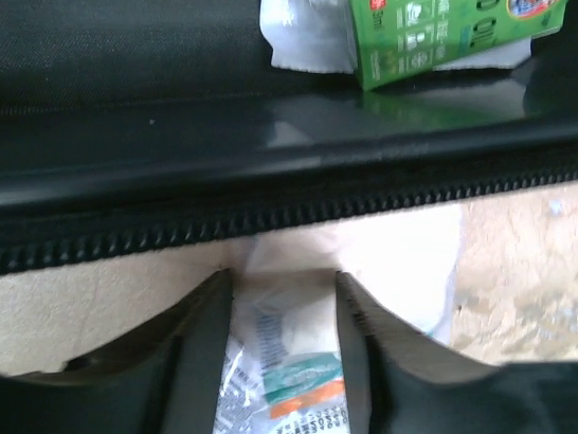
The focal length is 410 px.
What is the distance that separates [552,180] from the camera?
2.51 inches

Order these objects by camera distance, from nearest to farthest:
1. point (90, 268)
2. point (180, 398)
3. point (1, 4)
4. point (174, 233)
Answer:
1. point (174, 233)
2. point (180, 398)
3. point (1, 4)
4. point (90, 268)

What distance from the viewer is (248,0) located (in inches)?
4.46

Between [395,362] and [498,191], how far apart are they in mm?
33

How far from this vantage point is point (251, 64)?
4.74 inches

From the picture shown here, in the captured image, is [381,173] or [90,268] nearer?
[381,173]

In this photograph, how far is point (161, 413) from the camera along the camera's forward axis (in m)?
0.067

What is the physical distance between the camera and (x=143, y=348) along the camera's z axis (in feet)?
0.270

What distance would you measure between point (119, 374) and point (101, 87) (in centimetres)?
8.1

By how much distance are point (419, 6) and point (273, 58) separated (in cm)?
4.2

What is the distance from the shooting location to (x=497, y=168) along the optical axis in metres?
0.064

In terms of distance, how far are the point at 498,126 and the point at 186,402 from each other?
7.7 cm

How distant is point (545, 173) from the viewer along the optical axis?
0.064 meters

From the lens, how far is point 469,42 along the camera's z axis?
104mm

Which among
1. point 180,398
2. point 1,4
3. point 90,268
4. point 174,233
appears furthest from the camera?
point 90,268

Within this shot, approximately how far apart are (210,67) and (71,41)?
1.40 inches

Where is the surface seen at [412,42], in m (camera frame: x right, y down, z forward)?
(0.031, -0.044, 0.101)

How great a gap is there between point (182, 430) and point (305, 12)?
10.4cm

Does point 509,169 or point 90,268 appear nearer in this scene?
point 509,169

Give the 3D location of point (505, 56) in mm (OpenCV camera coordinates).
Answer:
(61, -45, 113)

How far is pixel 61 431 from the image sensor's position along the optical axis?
0.046 metres

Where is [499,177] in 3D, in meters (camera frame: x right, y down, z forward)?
(0.033, -0.006, 0.063)

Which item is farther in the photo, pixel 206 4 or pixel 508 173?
pixel 206 4
